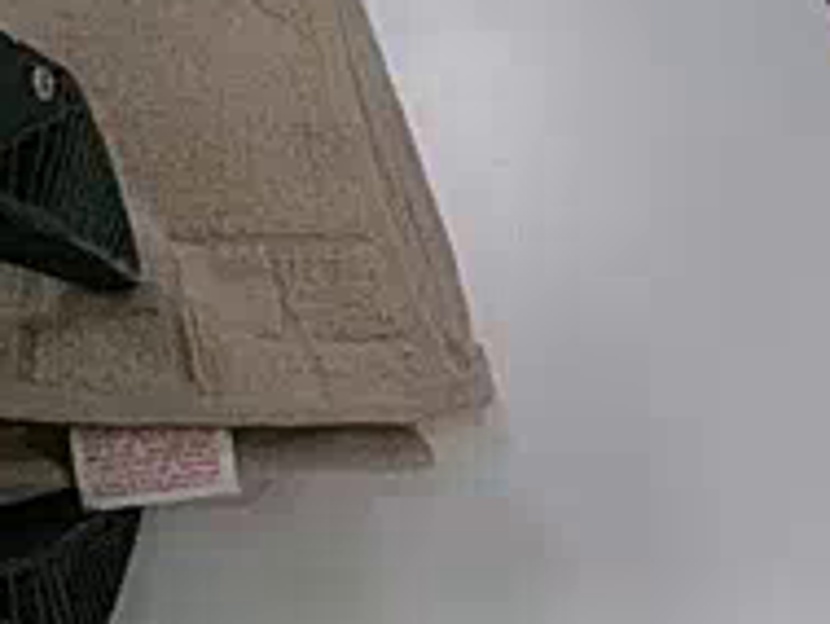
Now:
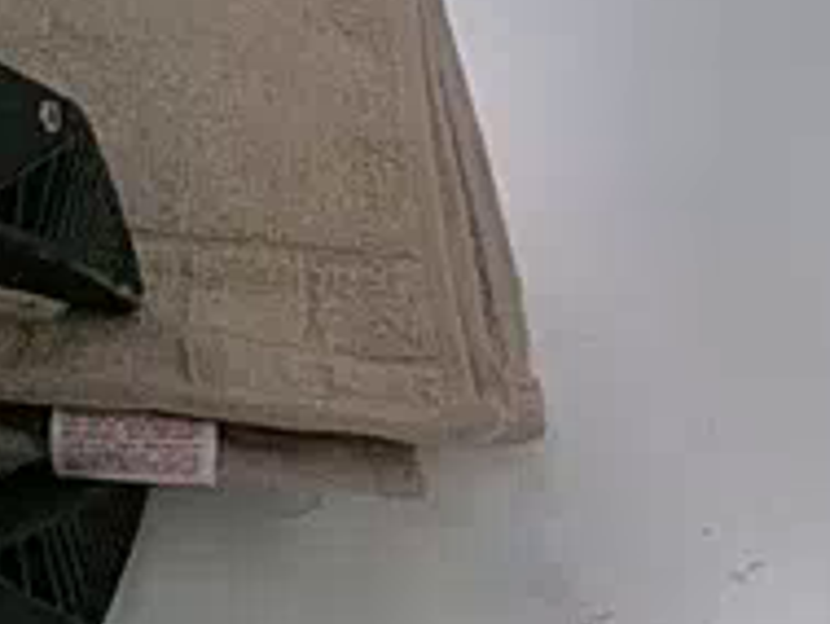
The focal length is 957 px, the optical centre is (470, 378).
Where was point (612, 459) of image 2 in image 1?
out of view
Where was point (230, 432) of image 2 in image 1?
moved
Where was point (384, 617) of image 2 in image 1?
out of view
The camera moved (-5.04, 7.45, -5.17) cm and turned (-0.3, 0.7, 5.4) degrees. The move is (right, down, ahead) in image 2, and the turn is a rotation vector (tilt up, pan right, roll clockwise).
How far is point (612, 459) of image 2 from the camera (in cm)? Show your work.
In image 1: out of view, so can't triangulate
Depth by eye ~ 23.9 cm
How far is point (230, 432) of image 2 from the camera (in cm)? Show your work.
In image 1: it moved, so can't triangulate
Depth by eye ~ 20.0 cm
